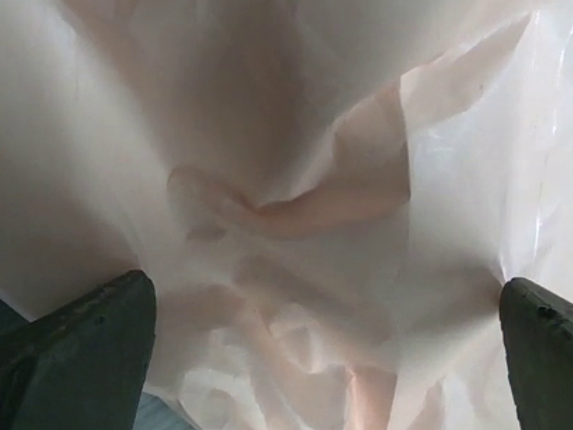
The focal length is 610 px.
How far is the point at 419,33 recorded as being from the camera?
13.4cm

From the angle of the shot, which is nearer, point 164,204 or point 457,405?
point 164,204

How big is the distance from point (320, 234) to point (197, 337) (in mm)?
44

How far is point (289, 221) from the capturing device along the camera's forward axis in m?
0.147

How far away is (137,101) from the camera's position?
0.133m

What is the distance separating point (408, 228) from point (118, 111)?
0.232ft

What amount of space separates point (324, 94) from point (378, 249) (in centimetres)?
4.0

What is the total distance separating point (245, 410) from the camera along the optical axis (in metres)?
0.172

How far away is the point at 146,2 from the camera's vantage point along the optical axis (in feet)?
0.412

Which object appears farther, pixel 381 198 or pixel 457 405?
pixel 457 405

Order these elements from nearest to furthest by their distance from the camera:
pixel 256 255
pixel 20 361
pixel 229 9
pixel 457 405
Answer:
pixel 20 361 < pixel 229 9 < pixel 256 255 < pixel 457 405

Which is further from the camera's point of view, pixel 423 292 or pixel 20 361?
pixel 423 292

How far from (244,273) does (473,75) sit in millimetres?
73

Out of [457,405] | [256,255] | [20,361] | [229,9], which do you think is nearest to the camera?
[20,361]

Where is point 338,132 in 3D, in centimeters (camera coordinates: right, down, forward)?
(1.2, -1.9, 13.9)

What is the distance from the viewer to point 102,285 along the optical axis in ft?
0.449

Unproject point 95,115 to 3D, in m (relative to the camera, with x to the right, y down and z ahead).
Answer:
(-0.040, -0.021, 0.131)

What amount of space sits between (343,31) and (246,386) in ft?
0.319

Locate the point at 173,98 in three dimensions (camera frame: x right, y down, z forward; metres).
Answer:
(-0.024, -0.025, 0.135)

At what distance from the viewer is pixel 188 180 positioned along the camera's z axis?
0.469ft

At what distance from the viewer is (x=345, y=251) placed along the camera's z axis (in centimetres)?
14.9

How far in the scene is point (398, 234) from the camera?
146mm

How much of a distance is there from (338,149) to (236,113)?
0.96 inches
